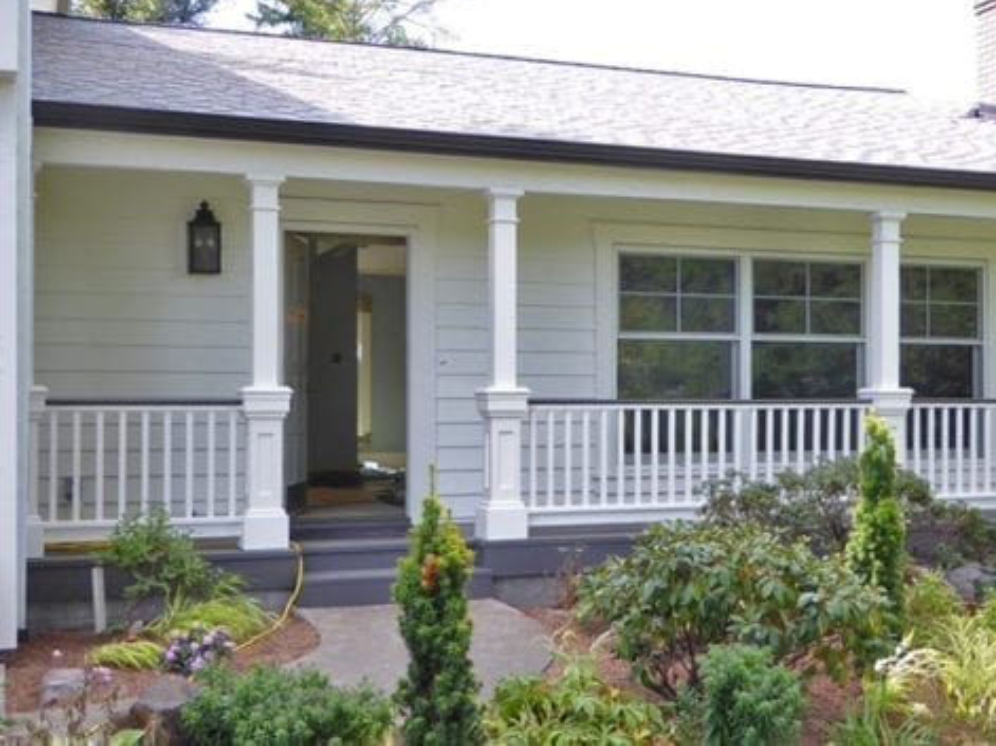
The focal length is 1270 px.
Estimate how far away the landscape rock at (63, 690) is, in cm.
584.4
